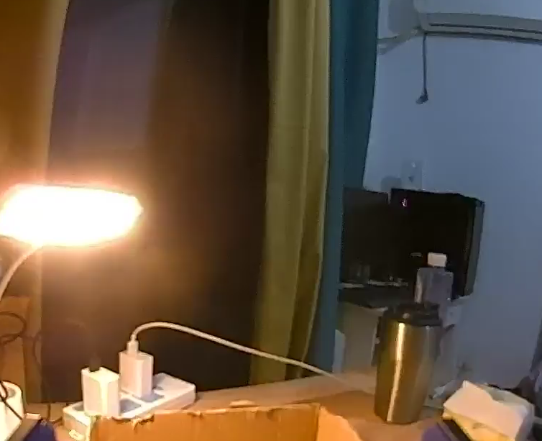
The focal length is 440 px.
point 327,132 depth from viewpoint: 1.25 m.
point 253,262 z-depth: 1.15 m.
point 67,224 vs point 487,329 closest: Point 67,224.
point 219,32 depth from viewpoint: 1.35 m.
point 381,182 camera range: 2.28 m.
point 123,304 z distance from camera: 0.94 m.
